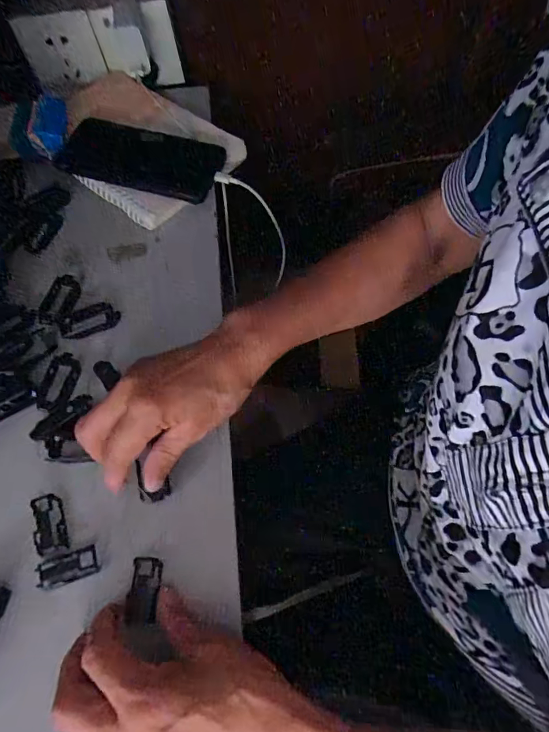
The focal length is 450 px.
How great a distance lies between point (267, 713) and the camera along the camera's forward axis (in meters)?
0.24

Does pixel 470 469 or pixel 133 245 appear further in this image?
pixel 133 245

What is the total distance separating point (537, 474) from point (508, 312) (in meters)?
0.08

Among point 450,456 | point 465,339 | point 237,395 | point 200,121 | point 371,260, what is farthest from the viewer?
point 200,121

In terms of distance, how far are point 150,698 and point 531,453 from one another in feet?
0.73

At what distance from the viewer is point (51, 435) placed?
345mm

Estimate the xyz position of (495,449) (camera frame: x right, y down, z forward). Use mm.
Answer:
(109, 42, 223)

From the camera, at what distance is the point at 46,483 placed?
0.35 meters

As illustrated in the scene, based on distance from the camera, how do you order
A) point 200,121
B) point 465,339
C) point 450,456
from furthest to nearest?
point 200,121
point 450,456
point 465,339

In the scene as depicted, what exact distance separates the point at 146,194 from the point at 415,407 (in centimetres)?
33.5

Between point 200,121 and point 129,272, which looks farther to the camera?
point 200,121

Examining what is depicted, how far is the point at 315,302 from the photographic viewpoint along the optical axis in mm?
339

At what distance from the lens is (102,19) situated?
48.5 cm

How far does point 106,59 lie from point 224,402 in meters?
0.45

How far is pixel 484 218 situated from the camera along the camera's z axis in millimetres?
291

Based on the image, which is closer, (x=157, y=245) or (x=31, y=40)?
(x=157, y=245)

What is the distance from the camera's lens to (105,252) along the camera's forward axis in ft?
1.42

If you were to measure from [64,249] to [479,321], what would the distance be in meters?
0.37

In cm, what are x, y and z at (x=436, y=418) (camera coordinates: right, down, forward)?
(10.1, 3.3, 28.2)

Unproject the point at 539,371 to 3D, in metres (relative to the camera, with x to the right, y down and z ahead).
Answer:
(0.123, 0.003, 0.209)

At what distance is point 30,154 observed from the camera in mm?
444

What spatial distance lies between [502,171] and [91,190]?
1.254 ft

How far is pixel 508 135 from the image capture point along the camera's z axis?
0.26m
